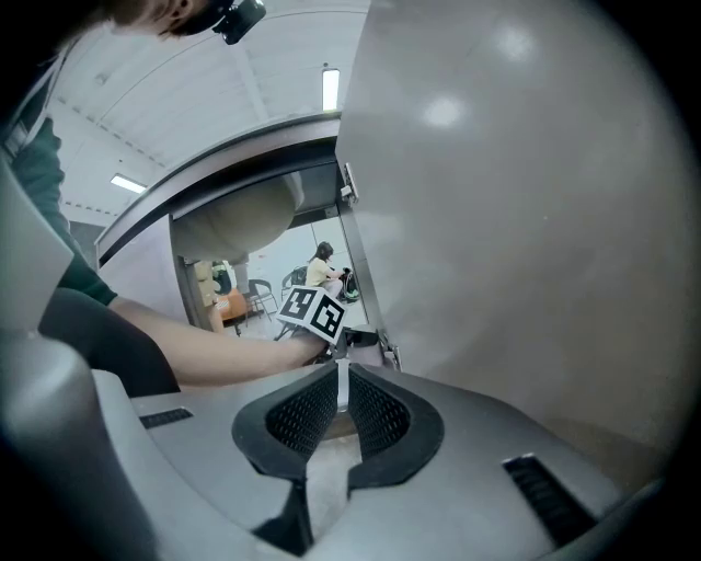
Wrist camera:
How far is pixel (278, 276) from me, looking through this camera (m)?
Pixel (278, 276) sits about 3.221 m away.
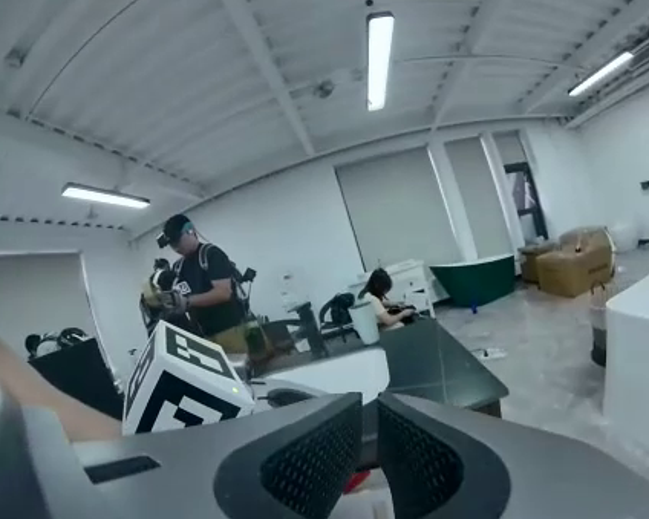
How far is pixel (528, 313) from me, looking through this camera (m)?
Pixel (528, 313) sits about 1.796 m away.
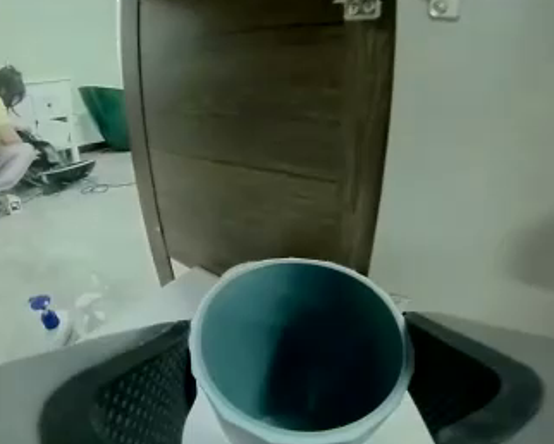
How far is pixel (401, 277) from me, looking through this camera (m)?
Pixel (401, 277) sits about 0.230 m away.
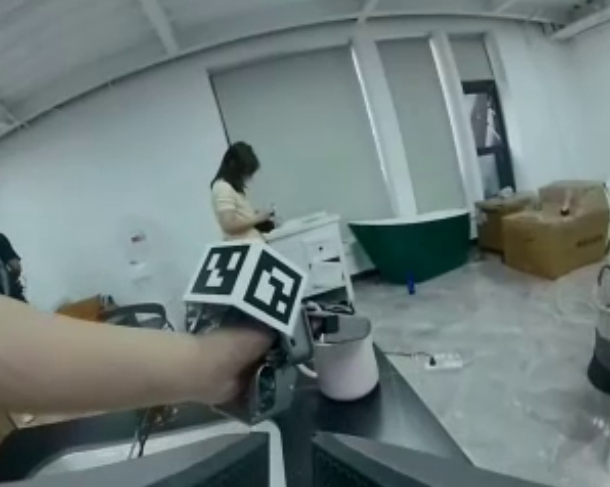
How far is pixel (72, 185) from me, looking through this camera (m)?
Pixel (72, 185) sits about 2.725 m away.
